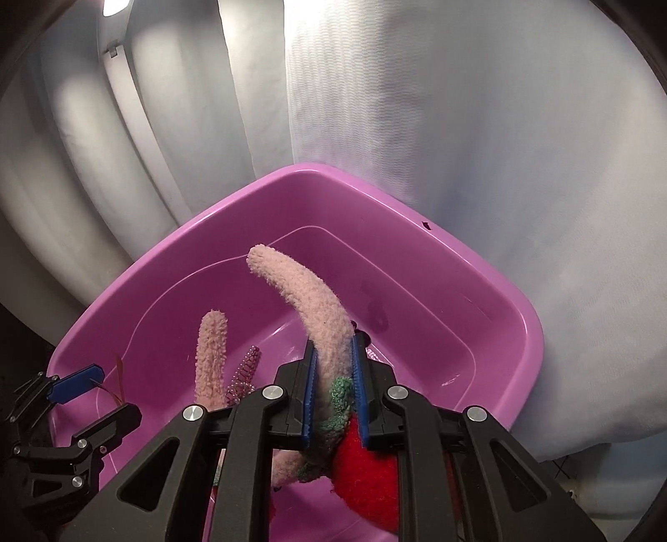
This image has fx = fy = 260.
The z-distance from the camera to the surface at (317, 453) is 8.6 centimetres.
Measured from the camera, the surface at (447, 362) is 21.2 centimetres away.
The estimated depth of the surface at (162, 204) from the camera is 34.8 centimetres.
